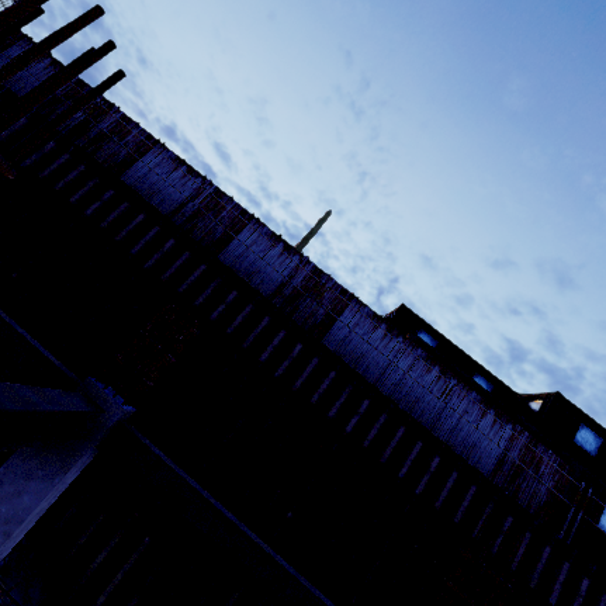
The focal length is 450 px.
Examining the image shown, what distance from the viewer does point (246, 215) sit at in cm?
1398

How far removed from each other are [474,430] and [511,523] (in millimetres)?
3121

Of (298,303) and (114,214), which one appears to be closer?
(114,214)

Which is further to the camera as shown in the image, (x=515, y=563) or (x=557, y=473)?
(x=557, y=473)

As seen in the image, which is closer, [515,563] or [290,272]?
[515,563]

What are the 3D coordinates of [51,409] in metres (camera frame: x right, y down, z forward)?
(-2.12, 0.87, 3.97)

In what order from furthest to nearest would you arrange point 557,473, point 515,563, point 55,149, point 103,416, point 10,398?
point 557,473, point 55,149, point 515,563, point 103,416, point 10,398

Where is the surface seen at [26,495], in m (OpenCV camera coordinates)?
(-3.04, 2.07, 5.30)

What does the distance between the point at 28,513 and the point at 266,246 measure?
965cm

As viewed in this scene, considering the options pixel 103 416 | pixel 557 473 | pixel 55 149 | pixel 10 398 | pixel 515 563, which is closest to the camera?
pixel 10 398

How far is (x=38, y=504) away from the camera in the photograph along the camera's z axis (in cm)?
530

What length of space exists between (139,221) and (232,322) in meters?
3.41

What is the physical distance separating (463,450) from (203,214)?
10.3 metres

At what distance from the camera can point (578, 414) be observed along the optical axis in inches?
656

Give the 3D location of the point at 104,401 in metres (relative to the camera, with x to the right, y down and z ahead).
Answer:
(-2.37, 1.13, 5.61)

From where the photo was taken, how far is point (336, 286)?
13.9 metres

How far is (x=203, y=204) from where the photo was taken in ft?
45.5

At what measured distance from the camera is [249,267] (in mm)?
13602

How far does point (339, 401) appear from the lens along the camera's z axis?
418 inches

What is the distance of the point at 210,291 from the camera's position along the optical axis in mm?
10785

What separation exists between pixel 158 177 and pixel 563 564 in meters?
14.5

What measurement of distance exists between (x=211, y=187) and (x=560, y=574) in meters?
13.3

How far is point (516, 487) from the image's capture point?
1324 cm
